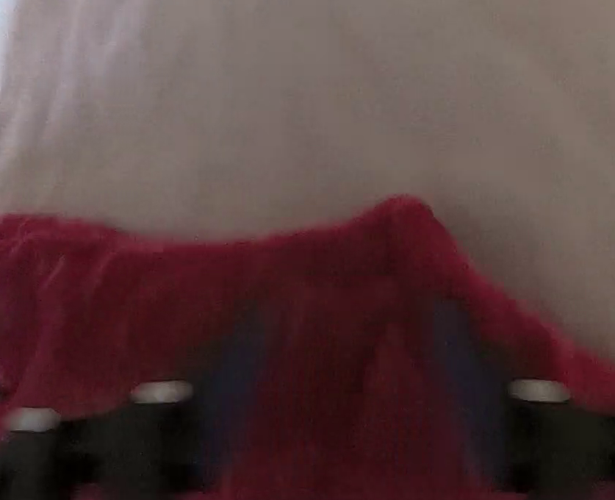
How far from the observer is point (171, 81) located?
222 millimetres

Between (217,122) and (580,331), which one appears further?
(217,122)

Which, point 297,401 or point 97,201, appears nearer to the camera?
point 297,401

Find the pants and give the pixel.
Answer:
(220, 293)

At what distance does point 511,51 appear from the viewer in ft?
0.53

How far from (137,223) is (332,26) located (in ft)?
0.45

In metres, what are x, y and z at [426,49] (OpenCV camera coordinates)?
(0.050, -0.085, 0.175)

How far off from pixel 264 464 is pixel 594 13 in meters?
0.23

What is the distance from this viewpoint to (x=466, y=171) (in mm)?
171

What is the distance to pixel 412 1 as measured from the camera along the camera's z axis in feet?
0.58

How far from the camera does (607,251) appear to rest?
0.496 ft

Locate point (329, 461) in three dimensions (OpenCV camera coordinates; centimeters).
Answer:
(0.6, 7.7, 15.2)

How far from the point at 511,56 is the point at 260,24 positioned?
12.2 cm

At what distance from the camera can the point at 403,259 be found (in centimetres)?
17.7

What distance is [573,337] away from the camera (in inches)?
6.04

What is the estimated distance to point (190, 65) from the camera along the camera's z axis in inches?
8.60

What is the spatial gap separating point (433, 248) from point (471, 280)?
0.02 metres
